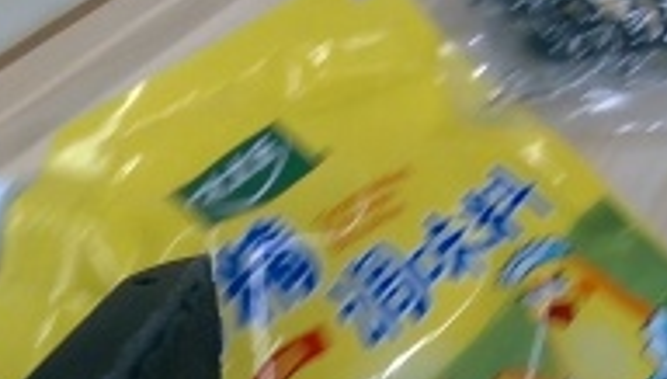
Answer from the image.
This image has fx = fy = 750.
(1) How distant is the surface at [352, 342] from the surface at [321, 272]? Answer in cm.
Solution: 1.8 centimetres
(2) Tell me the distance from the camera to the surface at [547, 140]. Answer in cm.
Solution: 19.7 centimetres
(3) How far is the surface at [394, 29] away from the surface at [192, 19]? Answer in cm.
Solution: 6.7 centimetres
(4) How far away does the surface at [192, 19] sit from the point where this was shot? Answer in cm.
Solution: 24.4 centimetres
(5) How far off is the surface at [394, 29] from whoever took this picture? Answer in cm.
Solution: 21.8 centimetres
